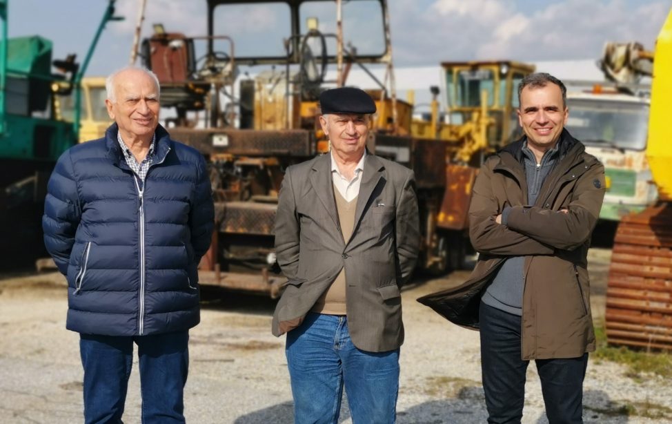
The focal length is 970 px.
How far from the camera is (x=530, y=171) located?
3.73 m

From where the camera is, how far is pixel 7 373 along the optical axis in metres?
6.18

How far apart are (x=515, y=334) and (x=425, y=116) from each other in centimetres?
1283

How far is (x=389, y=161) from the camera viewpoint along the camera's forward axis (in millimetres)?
3699

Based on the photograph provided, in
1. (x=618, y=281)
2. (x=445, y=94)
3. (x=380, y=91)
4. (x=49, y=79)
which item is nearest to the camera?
(x=618, y=281)

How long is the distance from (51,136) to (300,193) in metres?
9.03

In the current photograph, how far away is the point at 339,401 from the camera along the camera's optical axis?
11.9 ft

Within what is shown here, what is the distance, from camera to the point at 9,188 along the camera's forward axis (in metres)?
10.8

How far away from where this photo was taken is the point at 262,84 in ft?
31.6

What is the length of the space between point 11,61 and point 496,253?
31.1ft

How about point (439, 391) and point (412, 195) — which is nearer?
point (412, 195)

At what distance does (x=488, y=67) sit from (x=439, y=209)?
22.2ft

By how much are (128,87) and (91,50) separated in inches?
349

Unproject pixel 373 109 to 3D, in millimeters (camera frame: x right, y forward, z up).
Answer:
(139, 3584, 380)

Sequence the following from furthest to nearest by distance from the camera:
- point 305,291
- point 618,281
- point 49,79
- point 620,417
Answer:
1. point 49,79
2. point 618,281
3. point 620,417
4. point 305,291

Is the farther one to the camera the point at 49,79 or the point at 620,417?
the point at 49,79

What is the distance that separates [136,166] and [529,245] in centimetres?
154

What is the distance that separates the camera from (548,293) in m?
3.53

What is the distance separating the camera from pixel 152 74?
12.6ft

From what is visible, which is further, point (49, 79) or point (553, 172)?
point (49, 79)

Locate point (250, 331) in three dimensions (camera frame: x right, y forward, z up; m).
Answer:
(-0.69, 7.79, -0.96)

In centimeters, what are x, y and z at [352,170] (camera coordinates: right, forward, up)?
(6, 367, 16)

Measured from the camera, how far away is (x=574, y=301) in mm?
3545
